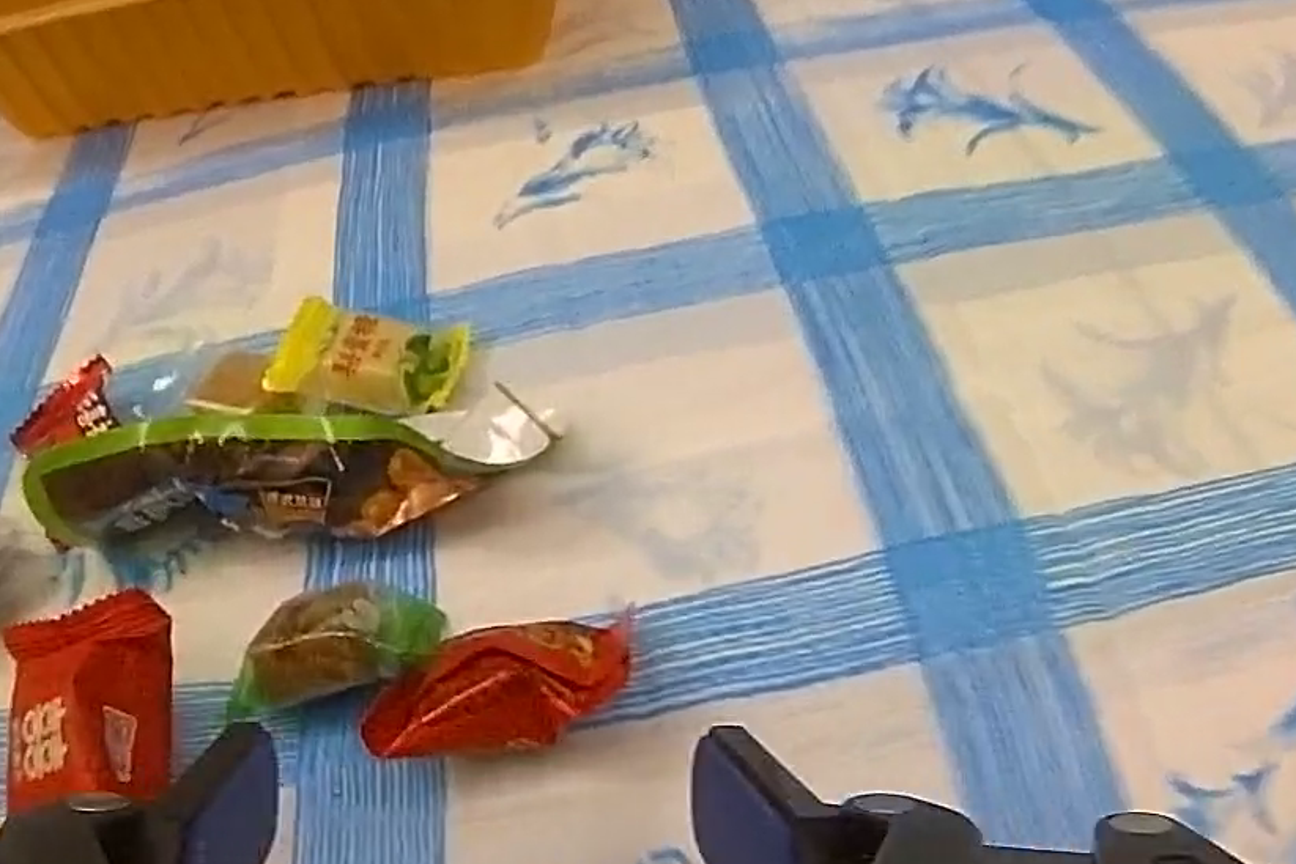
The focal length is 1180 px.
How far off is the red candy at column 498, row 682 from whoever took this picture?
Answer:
19.7 cm.
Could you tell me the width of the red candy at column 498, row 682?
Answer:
2.2 cm.
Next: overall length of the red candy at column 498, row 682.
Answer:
4.5 cm.
